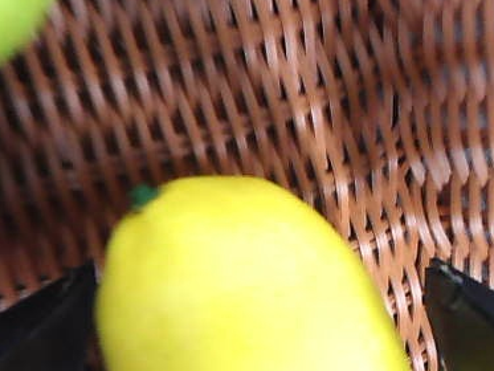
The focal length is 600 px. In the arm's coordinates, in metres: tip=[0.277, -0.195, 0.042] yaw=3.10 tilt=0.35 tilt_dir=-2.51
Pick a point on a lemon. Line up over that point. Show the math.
Lemon: pixel (253, 346)
Spot straight below the gripper: (262, 281)
Error right in the picture ≈ -0.009 m
Error up in the picture ≈ -0.002 m
Picture right, in the arm's axes = (cos(yaw), sin(yaw)) = (cos(3.10), sin(3.10)) = (-0.999, 0.042)
Picture up, in the arm's axes = (-sin(yaw), cos(yaw)) = (-0.042, -0.999)
Move = error right × picture right + error up × picture up = -0.009 × (-0.999, 0.042) + (-0.002) × (-0.042, -0.999) = (0.009, 0.002) m
Goal = tip + move = (0.277, -0.195) + (0.009, 0.002) = (0.286, -0.193) m
Length of the move = √(0.009² + 0.002²) = 0.009 m
Already lined up (within 0.02 m)? 0.009 < 0.02, so yes
